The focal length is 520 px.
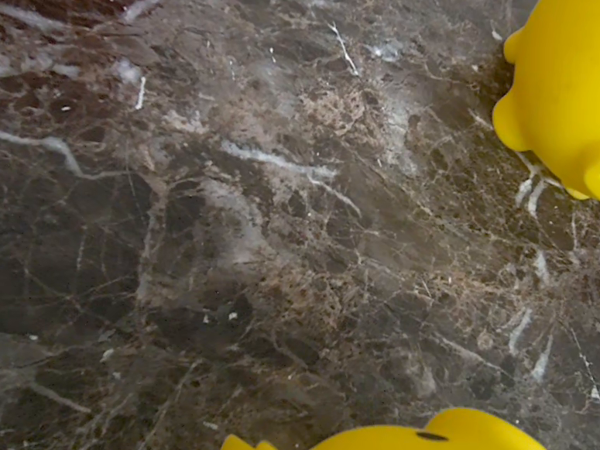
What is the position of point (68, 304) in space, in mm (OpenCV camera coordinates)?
(-68, 22, 159)

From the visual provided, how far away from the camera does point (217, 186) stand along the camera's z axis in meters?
0.19

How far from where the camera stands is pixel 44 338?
0.15 m

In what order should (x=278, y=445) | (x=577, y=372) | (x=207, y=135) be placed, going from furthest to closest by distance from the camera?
(x=577, y=372), (x=207, y=135), (x=278, y=445)

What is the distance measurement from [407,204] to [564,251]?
0.311ft

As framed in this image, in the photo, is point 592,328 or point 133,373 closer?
point 133,373

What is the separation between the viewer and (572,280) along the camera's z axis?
0.828 ft

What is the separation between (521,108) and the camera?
0.789ft

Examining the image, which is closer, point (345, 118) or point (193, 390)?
point (193, 390)

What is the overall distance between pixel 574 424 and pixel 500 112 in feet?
0.46

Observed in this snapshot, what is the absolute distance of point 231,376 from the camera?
17.2 centimetres

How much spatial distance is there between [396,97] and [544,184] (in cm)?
9.3

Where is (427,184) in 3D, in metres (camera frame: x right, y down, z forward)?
(0.058, -0.017, 0.230)

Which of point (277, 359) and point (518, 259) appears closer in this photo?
point (277, 359)

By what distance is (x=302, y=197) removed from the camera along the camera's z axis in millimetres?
202

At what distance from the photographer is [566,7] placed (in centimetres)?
21.7

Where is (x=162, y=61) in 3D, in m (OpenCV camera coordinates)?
(-0.050, -0.057, 0.193)

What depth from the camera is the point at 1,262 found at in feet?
0.51

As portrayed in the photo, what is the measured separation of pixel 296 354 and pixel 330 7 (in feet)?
0.48

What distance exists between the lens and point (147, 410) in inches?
6.29

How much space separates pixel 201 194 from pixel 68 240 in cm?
4.5

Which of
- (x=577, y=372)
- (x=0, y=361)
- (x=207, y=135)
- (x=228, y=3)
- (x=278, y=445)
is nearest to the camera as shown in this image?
(x=0, y=361)

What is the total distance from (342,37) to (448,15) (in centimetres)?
7.3
